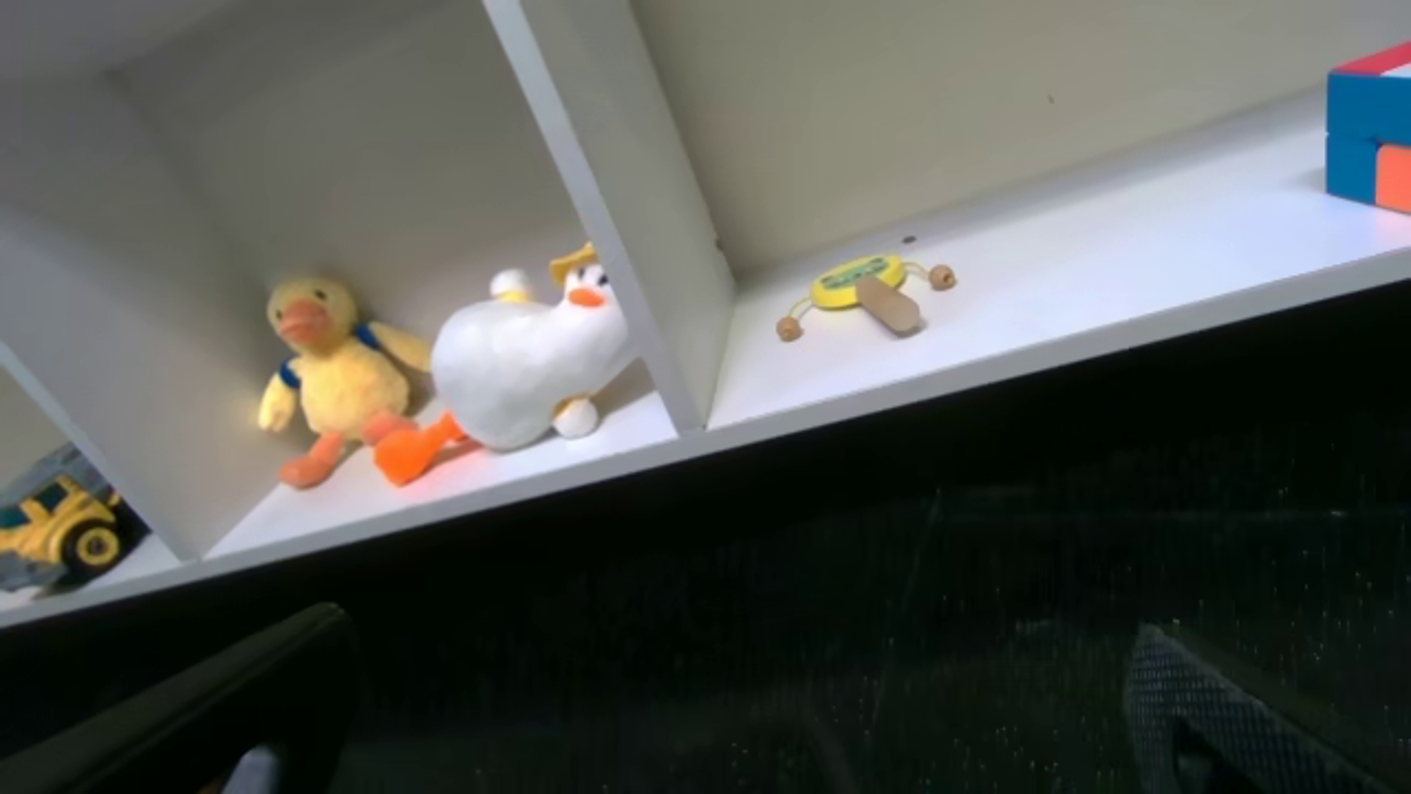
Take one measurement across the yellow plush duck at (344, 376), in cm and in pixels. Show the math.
Physical size ≈ 10.9 cm
Edge pixels: (337, 462), (351, 295)
Size in the image = √((351 − 337)² + (462 − 295)²) = 168 px
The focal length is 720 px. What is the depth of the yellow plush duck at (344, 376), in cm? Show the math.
Depth = focal length × physical size ÷ size in the image = 720 × 10.9 ÷ 168 = 46.7 cm
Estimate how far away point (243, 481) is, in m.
0.448
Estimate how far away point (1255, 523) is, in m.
0.280
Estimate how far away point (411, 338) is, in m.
0.488
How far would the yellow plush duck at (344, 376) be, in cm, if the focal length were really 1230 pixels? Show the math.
Depth = focal length × physical size ÷ size in the image = 1230 × 10.9 ÷ 168 = 79.8 cm
